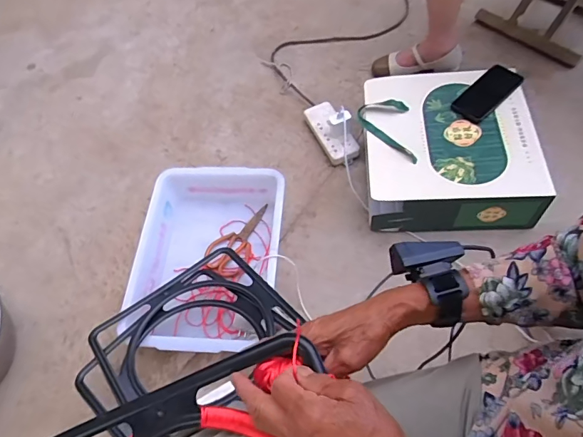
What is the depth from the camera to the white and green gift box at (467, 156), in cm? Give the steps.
Opposite edges: (364, 153), (544, 153)
Real size across the view: about 41.3 cm
Size in pixels = 544 - 364 = 180 px
Focal length: about 430 px
Depth = focal length * real size / size in pixels = 430 * 41.3 / 180 = 98.7 cm
